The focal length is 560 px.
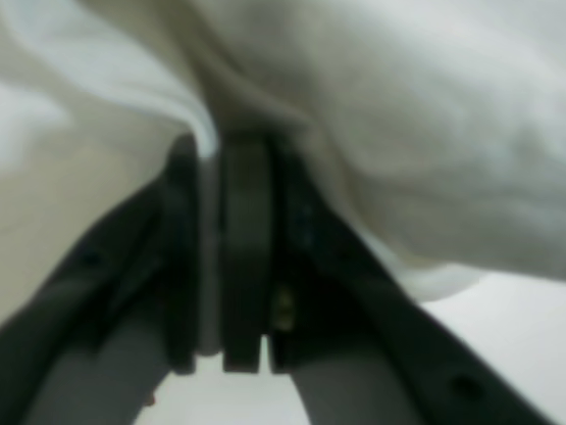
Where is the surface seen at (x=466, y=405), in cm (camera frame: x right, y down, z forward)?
(2.0, 2.1, 6.3)

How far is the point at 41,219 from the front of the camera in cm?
11.4

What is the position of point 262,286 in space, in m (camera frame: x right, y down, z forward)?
(-0.004, 0.012, 0.092)

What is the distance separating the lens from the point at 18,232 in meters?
0.113

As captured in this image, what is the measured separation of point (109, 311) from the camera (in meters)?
0.077

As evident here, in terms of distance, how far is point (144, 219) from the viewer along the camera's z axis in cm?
9.1

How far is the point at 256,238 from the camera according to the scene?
0.300 feet

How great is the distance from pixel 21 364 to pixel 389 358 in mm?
44

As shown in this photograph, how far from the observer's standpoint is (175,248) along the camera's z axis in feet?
0.295

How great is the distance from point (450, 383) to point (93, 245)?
5.5cm

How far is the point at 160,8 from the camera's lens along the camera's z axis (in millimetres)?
106

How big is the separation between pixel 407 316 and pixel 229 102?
5.7 centimetres

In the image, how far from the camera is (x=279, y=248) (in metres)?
0.094

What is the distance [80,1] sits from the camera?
0.344 feet

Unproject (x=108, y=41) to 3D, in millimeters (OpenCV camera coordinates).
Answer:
(-34, -34, 106)

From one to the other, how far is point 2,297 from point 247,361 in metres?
0.057
